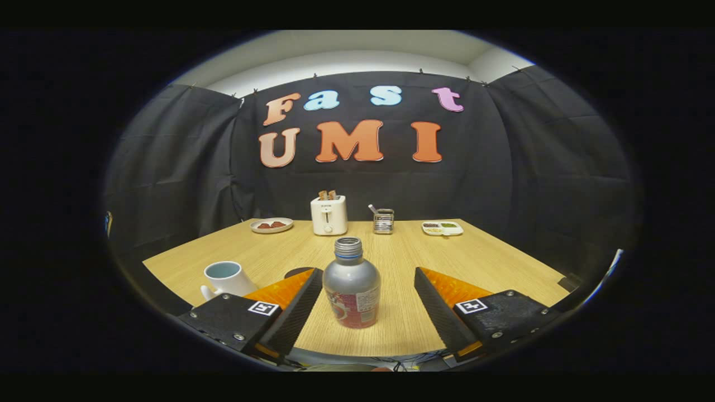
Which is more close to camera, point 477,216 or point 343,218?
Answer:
point 343,218
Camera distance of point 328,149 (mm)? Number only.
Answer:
879
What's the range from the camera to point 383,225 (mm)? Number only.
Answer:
667
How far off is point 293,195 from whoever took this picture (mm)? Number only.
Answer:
940
